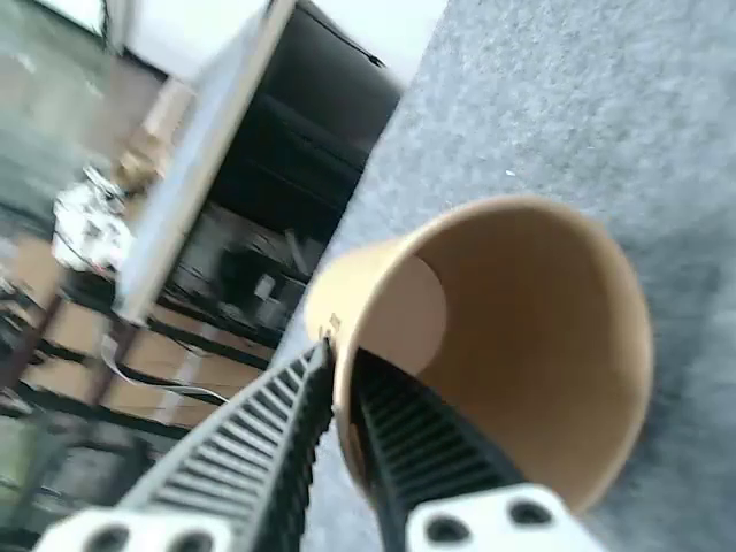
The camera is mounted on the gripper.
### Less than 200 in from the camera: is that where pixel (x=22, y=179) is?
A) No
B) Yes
B

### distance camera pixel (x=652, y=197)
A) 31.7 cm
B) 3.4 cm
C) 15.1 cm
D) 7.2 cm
C

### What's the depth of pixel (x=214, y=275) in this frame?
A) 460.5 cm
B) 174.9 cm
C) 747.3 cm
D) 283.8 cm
B

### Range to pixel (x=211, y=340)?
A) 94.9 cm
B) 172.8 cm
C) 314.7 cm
B

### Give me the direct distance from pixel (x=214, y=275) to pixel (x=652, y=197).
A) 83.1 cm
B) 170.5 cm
B

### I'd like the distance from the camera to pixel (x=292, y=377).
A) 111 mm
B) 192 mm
A

